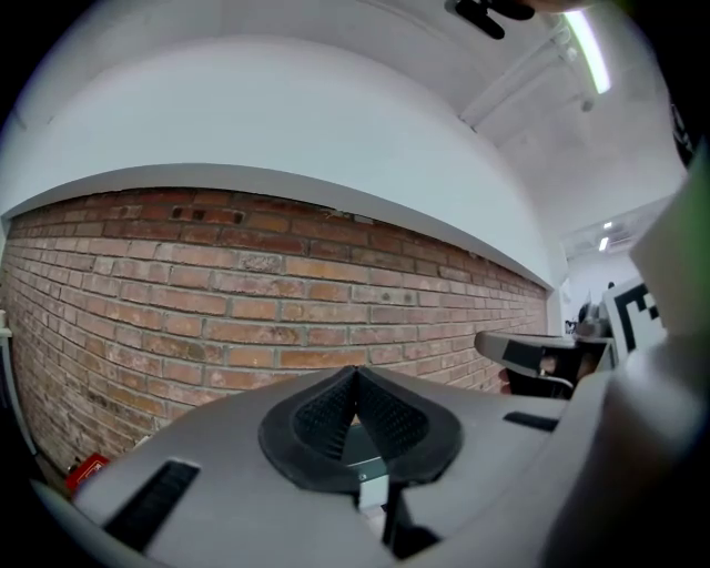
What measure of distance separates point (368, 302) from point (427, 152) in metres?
0.60

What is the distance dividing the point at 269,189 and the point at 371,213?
0.29 meters

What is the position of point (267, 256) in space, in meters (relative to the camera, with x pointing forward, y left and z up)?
(0.407, 0.226, 0.072)

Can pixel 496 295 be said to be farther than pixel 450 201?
Yes

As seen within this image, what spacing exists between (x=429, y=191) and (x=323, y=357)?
590mm

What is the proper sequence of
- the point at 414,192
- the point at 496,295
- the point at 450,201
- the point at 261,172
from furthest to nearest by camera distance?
the point at 496,295, the point at 450,201, the point at 414,192, the point at 261,172

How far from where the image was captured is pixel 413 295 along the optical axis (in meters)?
0.56

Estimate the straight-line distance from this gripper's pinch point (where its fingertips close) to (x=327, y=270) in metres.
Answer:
0.37

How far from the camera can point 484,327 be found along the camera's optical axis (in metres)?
0.71

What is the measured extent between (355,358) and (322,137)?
24.04 inches

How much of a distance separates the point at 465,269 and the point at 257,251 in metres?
0.84

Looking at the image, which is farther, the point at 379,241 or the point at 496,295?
the point at 496,295

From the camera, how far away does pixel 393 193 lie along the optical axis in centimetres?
41.2

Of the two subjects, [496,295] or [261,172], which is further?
[496,295]

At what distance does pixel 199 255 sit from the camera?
1.104ft

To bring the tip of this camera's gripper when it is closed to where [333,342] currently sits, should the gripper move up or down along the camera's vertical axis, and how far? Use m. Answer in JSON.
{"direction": "down", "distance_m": 0.101}

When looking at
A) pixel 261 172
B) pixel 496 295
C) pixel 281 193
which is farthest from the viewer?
pixel 496 295

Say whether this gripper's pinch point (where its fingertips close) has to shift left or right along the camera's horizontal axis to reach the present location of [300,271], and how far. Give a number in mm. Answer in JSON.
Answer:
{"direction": "left", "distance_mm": 153}

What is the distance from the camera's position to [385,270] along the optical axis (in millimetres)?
533

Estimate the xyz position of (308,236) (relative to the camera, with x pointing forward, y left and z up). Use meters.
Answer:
(0.458, 0.130, 0.135)

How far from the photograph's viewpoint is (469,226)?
21.20 inches

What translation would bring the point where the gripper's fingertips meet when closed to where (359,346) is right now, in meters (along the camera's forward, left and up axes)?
(0.345, -0.007, -0.123)

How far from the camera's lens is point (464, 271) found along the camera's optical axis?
70.3cm

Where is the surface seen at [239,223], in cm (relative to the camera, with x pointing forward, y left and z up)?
(38.9, 31.4, 16.5)

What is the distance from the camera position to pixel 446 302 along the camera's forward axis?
62.1 centimetres

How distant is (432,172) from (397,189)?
0.710 ft

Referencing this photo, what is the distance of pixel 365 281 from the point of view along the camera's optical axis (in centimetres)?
49.9
